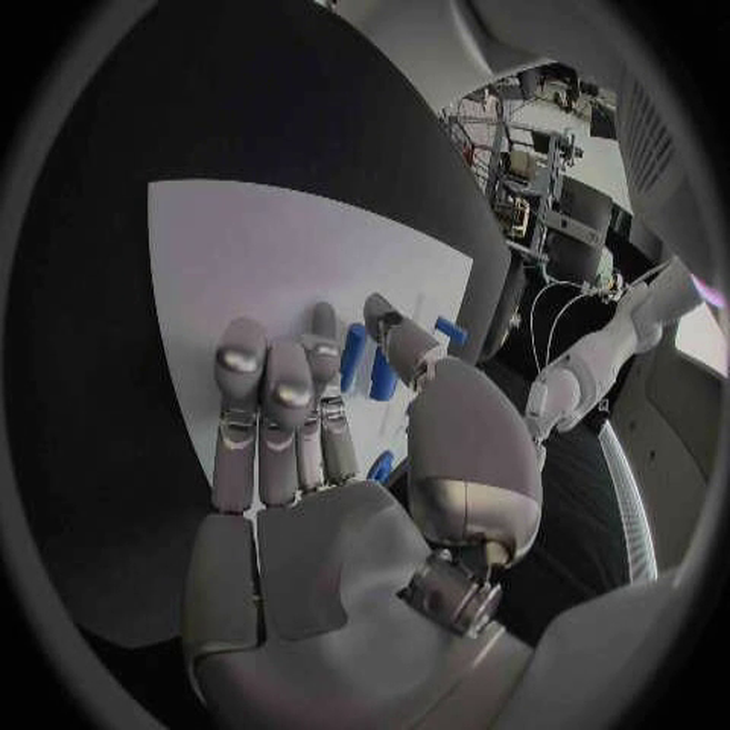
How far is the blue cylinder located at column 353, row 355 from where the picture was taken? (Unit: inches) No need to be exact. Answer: 6in
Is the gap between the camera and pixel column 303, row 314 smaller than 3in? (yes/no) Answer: no
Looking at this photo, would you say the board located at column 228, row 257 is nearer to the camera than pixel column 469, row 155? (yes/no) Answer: yes
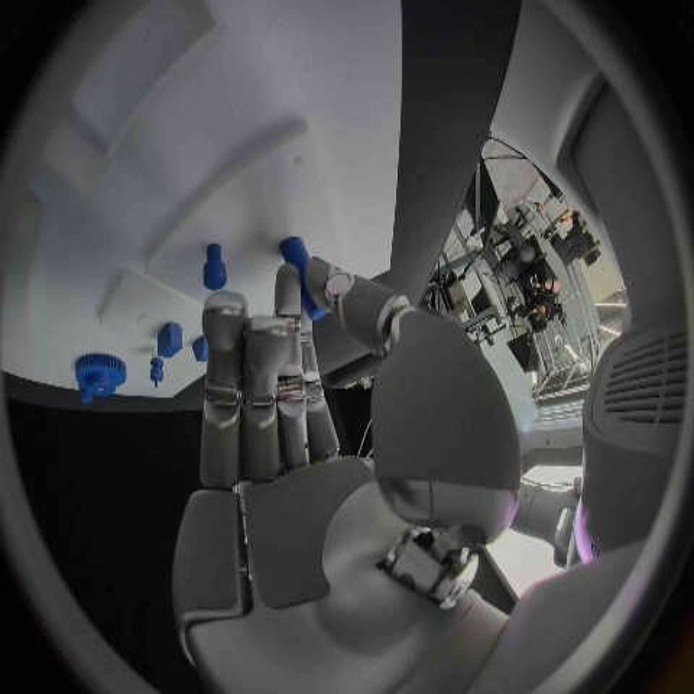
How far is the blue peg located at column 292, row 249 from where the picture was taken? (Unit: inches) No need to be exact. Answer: 5in
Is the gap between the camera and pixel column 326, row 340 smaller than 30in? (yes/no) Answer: yes
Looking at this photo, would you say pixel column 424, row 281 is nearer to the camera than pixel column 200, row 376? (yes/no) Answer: no
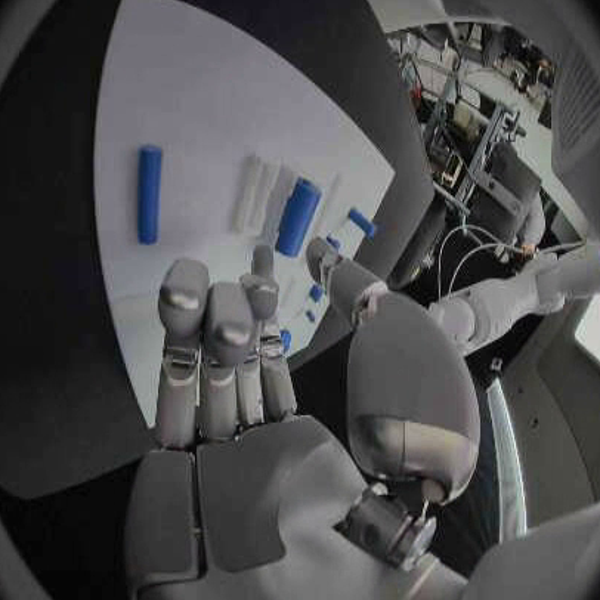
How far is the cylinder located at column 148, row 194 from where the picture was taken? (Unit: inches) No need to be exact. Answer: 4in
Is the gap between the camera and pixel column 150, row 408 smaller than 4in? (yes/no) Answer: no
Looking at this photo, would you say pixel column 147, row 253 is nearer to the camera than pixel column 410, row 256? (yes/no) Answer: yes
